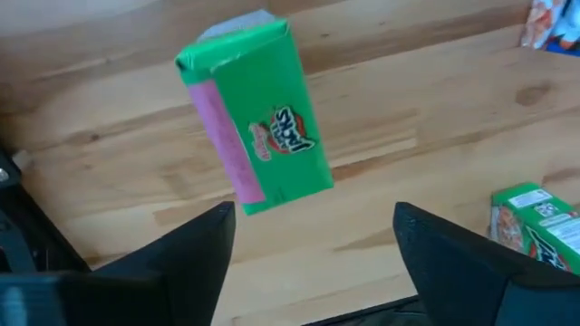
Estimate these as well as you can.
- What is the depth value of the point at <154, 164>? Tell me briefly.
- The estimated depth of the point at <154, 164> from the camera is 0.242 m.
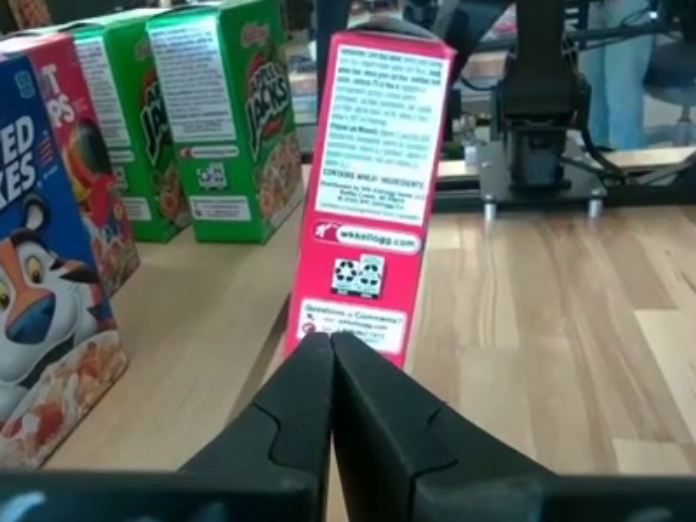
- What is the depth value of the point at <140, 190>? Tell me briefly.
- The estimated depth of the point at <140, 190> from the camera is 0.309 m.
